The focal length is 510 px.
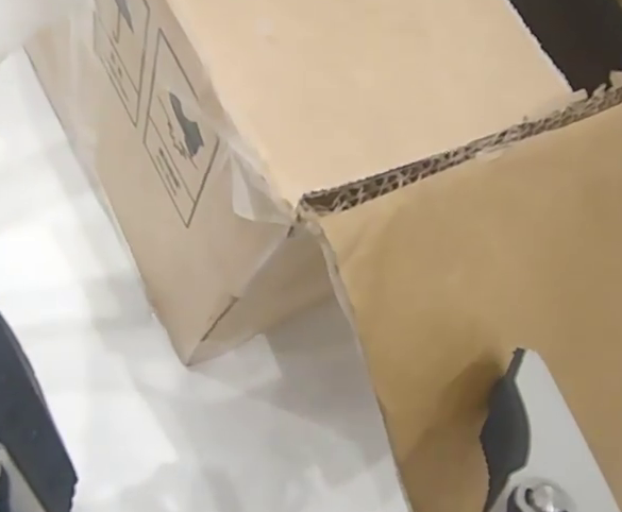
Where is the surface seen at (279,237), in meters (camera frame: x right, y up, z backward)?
(-0.007, 0.004, -0.120)

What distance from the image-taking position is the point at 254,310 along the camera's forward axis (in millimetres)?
192

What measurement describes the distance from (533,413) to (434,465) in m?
0.03

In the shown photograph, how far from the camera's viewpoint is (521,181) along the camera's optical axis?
5.56 inches

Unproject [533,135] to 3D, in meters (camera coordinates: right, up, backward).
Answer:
(0.059, 0.032, -0.148)

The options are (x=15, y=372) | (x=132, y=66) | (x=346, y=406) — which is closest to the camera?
(x=15, y=372)

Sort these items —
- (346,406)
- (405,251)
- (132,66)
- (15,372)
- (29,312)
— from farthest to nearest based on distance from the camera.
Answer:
(346,406) → (29,312) → (132,66) → (405,251) → (15,372)

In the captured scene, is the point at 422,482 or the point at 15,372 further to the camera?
the point at 422,482

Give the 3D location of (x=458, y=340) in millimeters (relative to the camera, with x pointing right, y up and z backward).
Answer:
(36, -21, -126)

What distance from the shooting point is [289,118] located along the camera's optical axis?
4.83 inches

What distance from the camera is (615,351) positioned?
158 millimetres

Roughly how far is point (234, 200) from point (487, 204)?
63mm

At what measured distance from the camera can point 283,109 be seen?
123 mm

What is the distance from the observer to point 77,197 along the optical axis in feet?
0.86

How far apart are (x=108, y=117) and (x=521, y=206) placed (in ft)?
0.47

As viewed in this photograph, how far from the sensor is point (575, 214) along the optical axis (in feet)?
0.50

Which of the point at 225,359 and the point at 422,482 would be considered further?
the point at 225,359

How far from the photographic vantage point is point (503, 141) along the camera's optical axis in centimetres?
14.4

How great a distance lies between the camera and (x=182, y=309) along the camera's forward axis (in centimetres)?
20.3

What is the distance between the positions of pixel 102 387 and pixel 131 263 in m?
0.07

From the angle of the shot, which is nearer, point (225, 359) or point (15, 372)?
point (15, 372)

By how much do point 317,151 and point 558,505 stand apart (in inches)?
3.36

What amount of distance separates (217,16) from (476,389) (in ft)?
0.36
